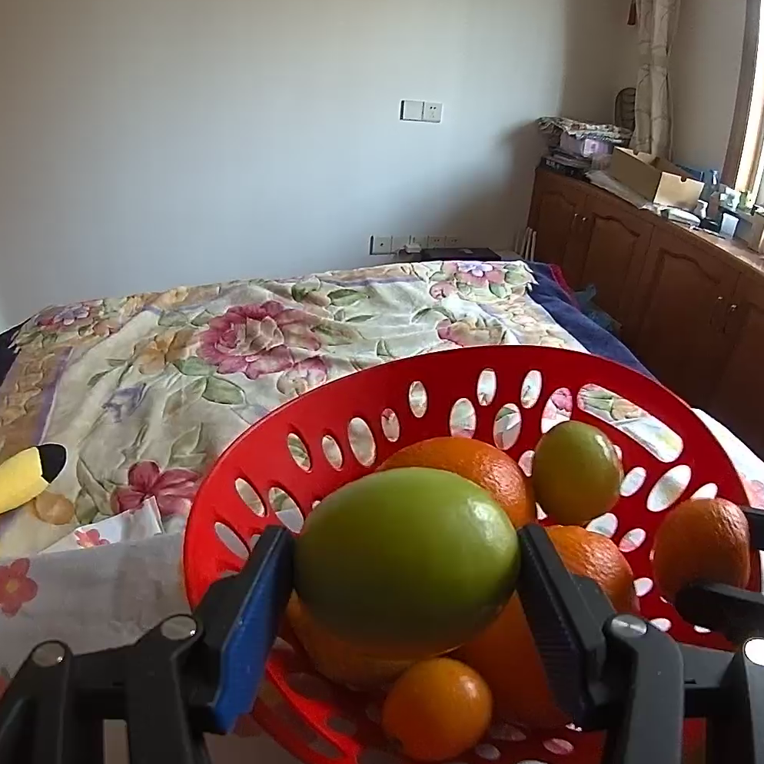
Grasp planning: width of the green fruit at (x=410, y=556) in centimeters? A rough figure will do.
5 centimetres or so.

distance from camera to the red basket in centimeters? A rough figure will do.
Roughly 21 centimetres from the viewpoint.

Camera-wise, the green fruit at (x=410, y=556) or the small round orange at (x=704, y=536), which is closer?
The green fruit sits closer.

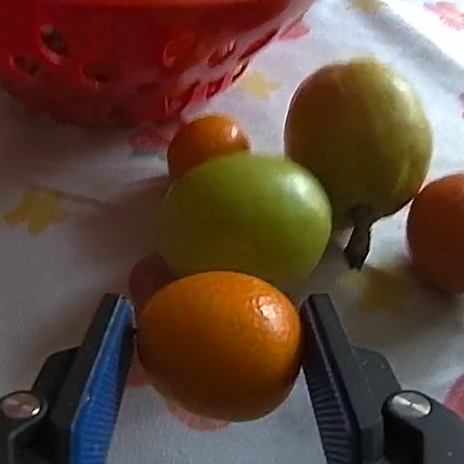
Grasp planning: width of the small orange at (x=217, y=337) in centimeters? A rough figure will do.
3 centimetres or so.

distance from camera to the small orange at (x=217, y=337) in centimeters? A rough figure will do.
Roughly 10 centimetres from the viewpoint.

